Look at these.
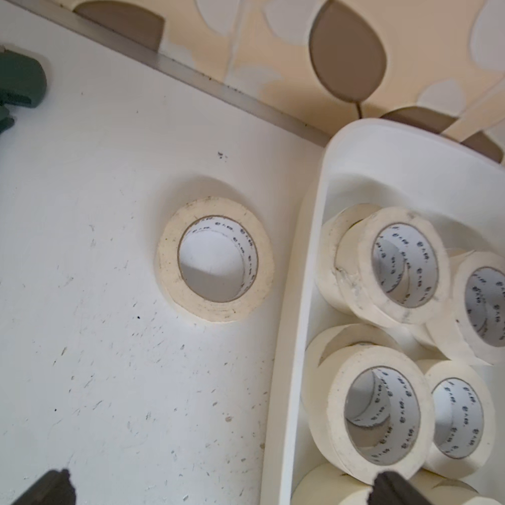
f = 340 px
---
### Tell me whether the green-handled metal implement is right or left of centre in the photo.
left

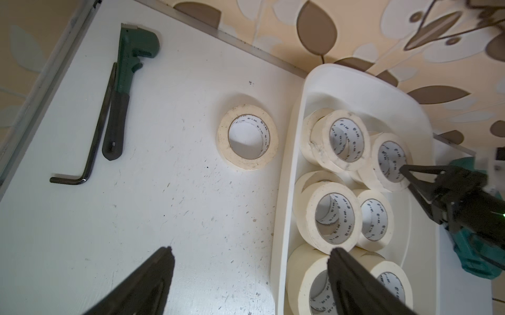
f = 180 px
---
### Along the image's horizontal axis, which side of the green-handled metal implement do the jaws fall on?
right

